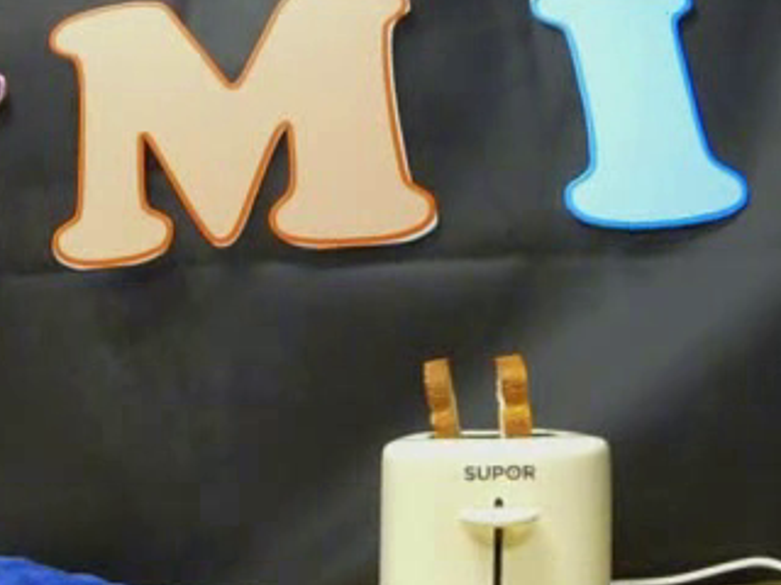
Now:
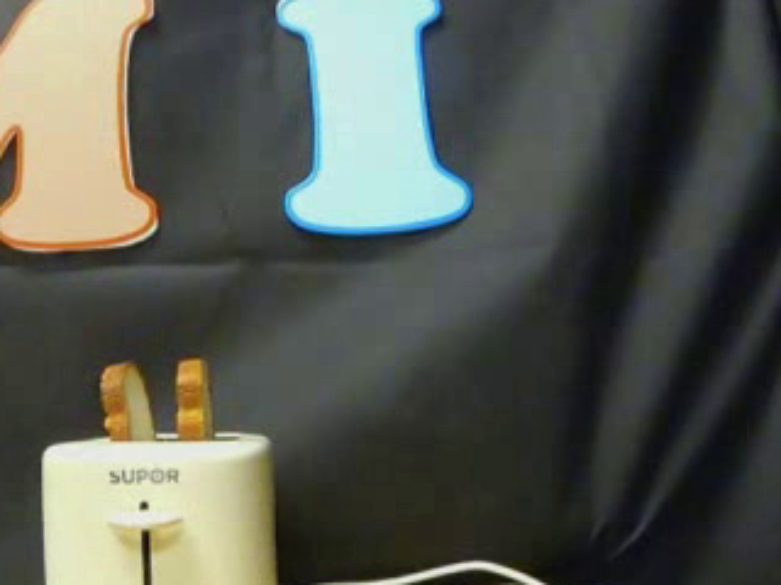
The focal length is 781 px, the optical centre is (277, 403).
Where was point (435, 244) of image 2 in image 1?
[715, 238]
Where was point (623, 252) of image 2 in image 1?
out of view
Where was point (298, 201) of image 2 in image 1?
[579, 194]
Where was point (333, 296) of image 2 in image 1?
[616, 290]
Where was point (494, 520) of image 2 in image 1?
[777, 516]
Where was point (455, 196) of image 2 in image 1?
[731, 188]
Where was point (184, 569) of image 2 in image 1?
[535, 566]
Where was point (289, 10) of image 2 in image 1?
[543, 3]
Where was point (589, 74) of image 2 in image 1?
out of view
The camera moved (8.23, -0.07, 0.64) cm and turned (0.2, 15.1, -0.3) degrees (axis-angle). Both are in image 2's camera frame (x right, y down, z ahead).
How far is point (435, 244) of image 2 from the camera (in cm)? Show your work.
Same point in image 1: (715, 238)
Lens distortion: too large to triangulate
Estimated depth ≈ 75.1 cm
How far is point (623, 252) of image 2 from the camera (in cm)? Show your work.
Same point in image 1: out of view, so can't triangulate
Estimated depth ≈ 71.1 cm
